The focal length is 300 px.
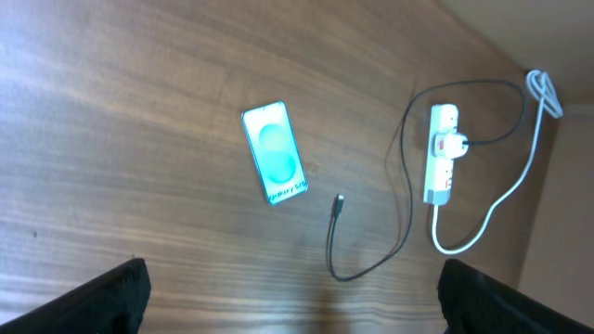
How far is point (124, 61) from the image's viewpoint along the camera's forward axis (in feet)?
1.170

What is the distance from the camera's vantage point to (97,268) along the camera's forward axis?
0.366m

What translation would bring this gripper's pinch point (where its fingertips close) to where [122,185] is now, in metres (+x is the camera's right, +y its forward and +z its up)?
(-0.215, 0.273, 0.013)

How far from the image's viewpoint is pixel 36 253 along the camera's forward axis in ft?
1.103

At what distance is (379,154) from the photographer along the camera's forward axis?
1.826 feet

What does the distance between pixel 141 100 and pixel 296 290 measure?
0.373 m

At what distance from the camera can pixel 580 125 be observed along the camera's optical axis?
81.7 cm

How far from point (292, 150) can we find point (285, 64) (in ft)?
0.427

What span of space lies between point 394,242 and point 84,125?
1.795 ft

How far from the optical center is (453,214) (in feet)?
2.226

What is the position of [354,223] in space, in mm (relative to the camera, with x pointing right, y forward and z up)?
(103, 546, -100)

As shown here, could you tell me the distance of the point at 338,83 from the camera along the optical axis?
0.500 m

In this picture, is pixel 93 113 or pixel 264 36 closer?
pixel 93 113

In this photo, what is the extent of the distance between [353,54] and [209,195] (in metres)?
0.328

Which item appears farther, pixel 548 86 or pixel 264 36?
pixel 548 86

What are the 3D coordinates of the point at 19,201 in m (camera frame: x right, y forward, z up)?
(-0.303, 0.324, -0.037)

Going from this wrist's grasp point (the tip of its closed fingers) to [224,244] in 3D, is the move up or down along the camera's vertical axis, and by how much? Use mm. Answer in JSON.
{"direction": "down", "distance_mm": 78}

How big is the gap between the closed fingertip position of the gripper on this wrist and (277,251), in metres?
0.399

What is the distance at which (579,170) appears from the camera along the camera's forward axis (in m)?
0.799

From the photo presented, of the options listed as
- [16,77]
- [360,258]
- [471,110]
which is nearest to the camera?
[16,77]

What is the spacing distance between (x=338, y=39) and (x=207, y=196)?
0.323m

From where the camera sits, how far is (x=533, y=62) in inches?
28.49

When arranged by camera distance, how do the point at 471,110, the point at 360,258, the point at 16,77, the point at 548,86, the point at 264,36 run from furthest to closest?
the point at 548,86 > the point at 471,110 > the point at 360,258 > the point at 264,36 > the point at 16,77

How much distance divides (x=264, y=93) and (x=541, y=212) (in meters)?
0.878

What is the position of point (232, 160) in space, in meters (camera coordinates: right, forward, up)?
(-0.093, 0.430, 0.011)

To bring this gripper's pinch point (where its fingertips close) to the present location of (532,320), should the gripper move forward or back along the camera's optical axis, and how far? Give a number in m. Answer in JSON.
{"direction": "back", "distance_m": 0.036}

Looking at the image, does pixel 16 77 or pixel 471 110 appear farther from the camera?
pixel 471 110
